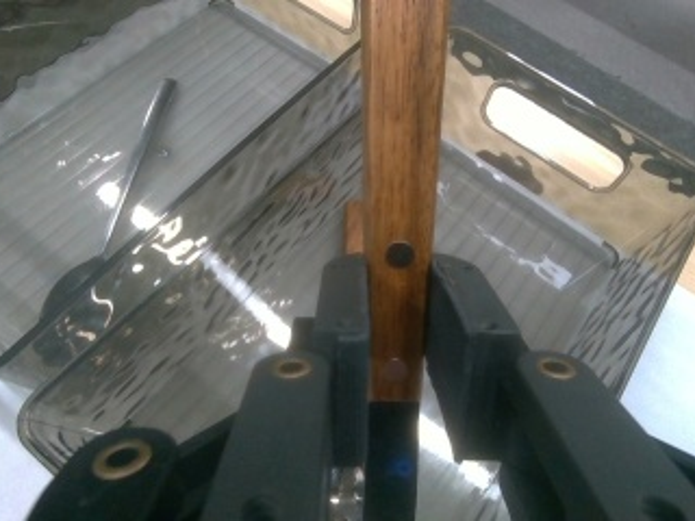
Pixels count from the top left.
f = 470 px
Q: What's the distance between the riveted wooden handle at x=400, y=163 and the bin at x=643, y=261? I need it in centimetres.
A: About 21.2 centimetres.
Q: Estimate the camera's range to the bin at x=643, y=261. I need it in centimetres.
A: About 23.9 centimetres.
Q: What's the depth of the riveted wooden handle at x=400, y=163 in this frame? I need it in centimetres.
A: About 8.3 centimetres.
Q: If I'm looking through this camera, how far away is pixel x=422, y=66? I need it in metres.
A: About 0.078 metres.
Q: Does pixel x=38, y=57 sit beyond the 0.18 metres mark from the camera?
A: Yep.
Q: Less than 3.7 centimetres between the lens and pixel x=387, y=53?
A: Nope.
